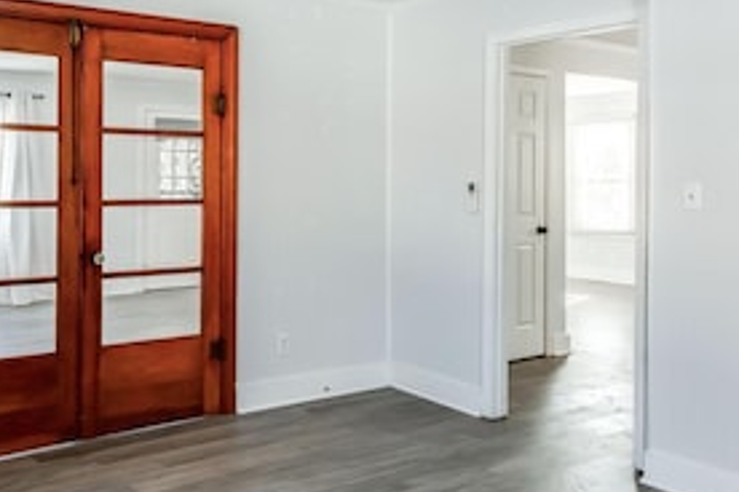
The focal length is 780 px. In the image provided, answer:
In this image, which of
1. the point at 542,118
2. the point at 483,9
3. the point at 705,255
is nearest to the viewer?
the point at 705,255

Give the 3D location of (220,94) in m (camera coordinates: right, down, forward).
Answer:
(-0.89, -0.90, 4.43)

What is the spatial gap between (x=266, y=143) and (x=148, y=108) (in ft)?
2.59

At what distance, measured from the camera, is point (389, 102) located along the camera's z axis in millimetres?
5306

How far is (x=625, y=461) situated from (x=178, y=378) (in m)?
2.38

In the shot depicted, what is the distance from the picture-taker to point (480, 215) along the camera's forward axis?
4752mm

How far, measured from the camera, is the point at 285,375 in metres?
4.89

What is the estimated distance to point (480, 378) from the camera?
4.85 metres

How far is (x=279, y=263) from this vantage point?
15.7ft

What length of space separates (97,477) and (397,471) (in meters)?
1.42

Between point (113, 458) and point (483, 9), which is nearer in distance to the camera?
point (113, 458)

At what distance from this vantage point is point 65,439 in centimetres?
402

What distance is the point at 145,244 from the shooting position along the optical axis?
4264mm

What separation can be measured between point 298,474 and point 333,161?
203 cm

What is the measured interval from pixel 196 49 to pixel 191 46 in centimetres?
4

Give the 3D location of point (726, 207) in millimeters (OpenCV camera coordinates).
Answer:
(1522, -193, 3620)

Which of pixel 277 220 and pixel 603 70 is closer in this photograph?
pixel 277 220

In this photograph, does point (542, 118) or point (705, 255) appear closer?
point (705, 255)

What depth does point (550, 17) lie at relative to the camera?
170 inches

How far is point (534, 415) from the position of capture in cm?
492

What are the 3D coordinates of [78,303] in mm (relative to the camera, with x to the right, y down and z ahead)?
(-1544, 297, 3988)

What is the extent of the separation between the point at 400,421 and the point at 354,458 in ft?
2.26

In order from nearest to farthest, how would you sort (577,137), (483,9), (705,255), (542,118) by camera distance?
(705,255), (483,9), (542,118), (577,137)
